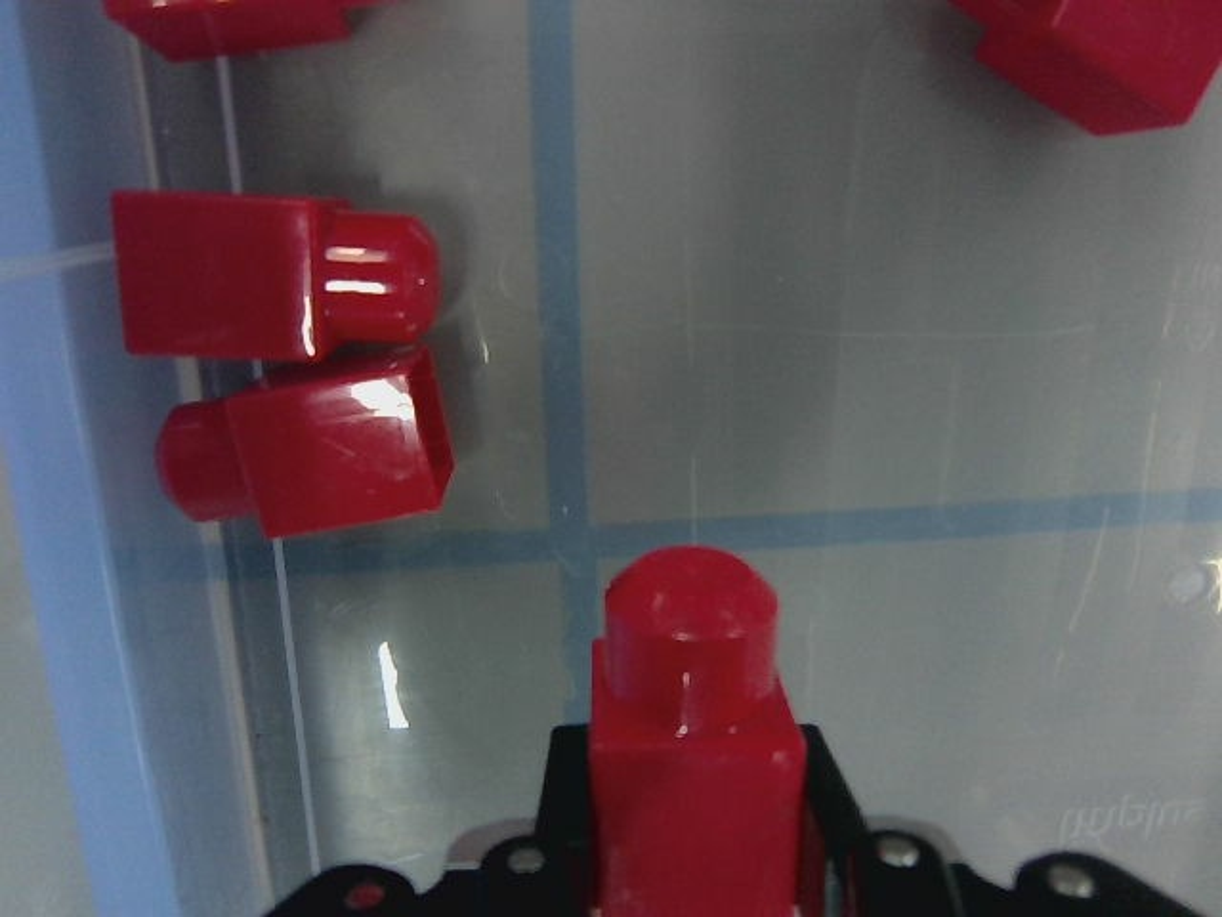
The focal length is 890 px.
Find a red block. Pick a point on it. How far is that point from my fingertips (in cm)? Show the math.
Where the fingertips would meet: pixel (684, 779), depth ~ 16.0 cm
Red block: pixel (697, 749), depth ~ 12.6 cm
Ahead = object depth - fingertip depth = 12.6 - 16.0 = -3.4 cm
Right of the fingertips ~ -0.1 cm
Down from the fingertips ~ -1.6 cm
Distance = sqrt(ahead**2 + right**2 + down**2) = sqrt((-3.4)**2 + (-0.1)**2 + (-1.6)**2) = 3.8 cm
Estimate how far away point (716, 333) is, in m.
0.217
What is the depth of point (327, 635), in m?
0.229
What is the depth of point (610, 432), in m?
0.221
